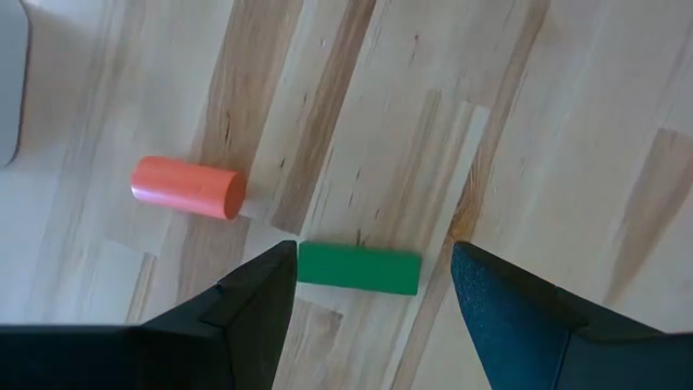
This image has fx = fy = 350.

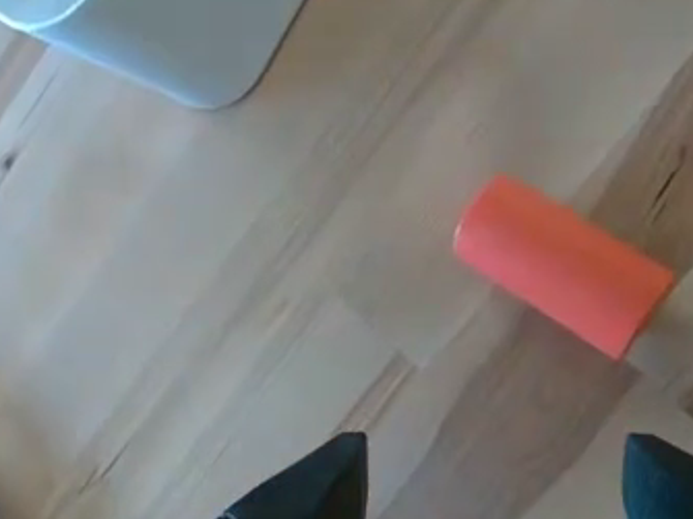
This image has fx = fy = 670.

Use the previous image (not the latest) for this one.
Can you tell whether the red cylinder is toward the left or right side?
left

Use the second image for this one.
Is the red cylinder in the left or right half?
right

